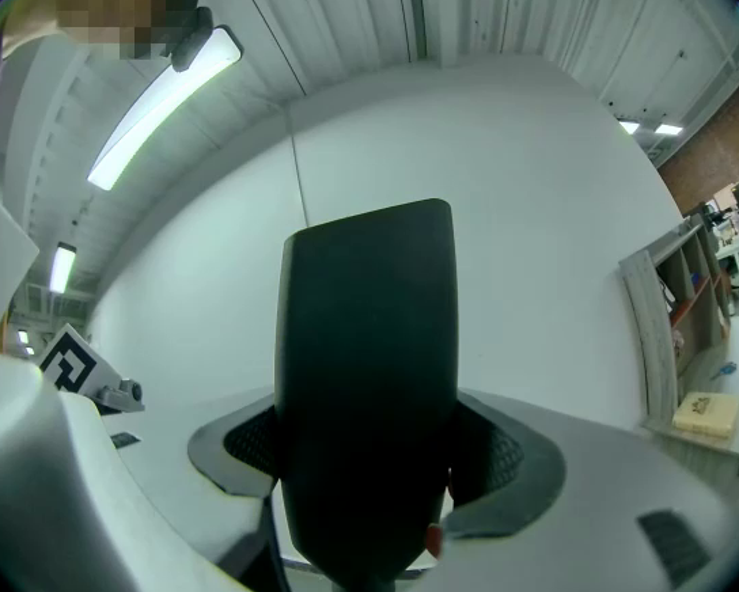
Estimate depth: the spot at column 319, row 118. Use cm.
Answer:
Around 87.7 centimeters.
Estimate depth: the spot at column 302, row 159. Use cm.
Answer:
Around 83.9 centimeters.
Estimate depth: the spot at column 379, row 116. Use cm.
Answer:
Around 79.4 centimeters.
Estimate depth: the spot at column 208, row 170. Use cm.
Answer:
Around 103.9 centimeters.
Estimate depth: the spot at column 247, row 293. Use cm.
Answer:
Around 77.8 centimeters.
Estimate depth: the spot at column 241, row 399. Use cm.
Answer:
Around 70.9 centimeters.
